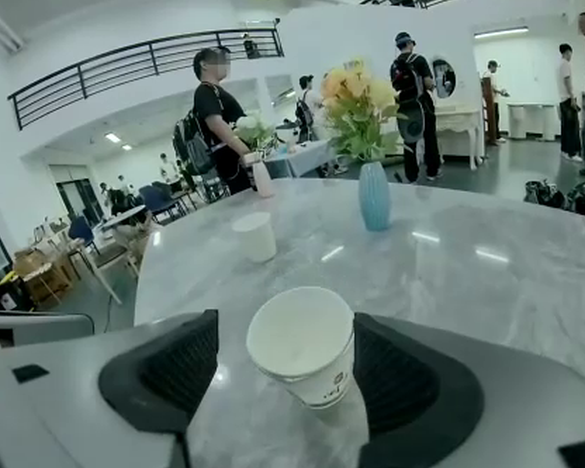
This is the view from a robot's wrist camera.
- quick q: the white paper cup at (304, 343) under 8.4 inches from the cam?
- yes
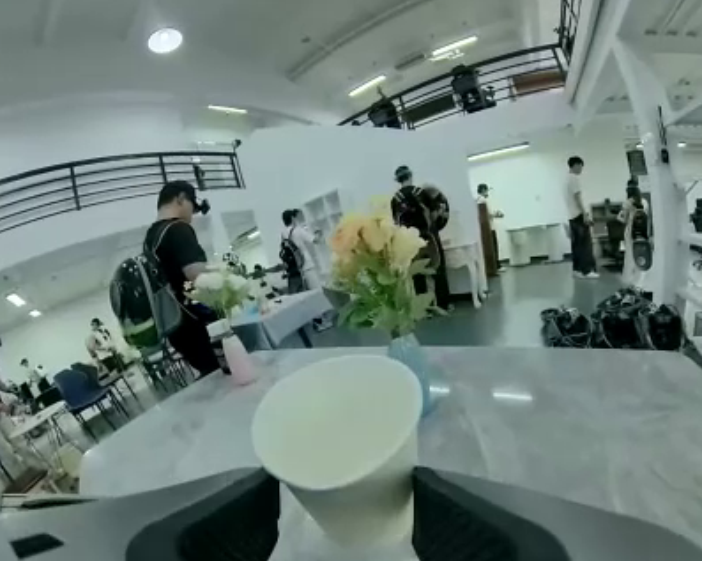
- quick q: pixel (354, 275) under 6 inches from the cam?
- no
